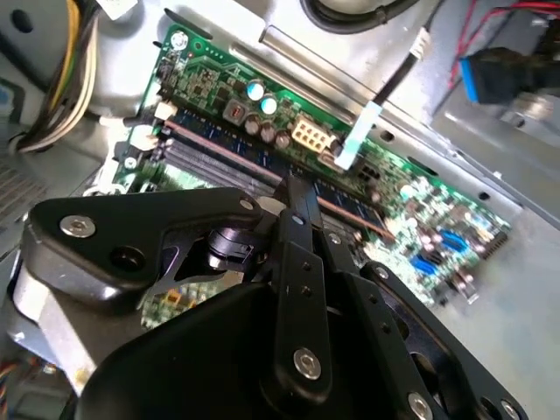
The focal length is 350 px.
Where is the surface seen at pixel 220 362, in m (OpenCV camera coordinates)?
(-0.011, 0.028, 0.063)

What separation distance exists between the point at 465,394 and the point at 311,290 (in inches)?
1.68

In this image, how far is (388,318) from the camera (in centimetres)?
8.5

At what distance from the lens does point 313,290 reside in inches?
3.31

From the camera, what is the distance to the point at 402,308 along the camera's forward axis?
0.346ft

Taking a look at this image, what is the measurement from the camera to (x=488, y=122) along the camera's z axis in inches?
6.41

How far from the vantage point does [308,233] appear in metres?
0.117

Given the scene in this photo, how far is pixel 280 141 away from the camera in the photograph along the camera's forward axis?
18.3 centimetres

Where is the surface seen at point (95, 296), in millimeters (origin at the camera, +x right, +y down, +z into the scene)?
(-34, 16, 64)

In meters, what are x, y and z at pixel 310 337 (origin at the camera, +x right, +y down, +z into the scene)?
(0.006, 0.025, 0.069)

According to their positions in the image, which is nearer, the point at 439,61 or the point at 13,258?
the point at 13,258

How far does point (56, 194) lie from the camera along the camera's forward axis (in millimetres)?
166

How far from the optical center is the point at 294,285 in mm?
82

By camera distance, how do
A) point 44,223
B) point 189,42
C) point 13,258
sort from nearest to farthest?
point 44,223 < point 13,258 < point 189,42

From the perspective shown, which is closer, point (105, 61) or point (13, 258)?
point (13, 258)

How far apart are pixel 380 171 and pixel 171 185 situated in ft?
0.404

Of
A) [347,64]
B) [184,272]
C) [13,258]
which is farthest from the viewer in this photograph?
[347,64]

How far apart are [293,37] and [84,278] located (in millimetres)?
165

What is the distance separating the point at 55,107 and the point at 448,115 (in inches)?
8.32

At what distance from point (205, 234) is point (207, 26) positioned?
0.403ft

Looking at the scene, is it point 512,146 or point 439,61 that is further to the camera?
point 439,61

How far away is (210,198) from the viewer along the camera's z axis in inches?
4.13

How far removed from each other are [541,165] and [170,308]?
0.785 ft
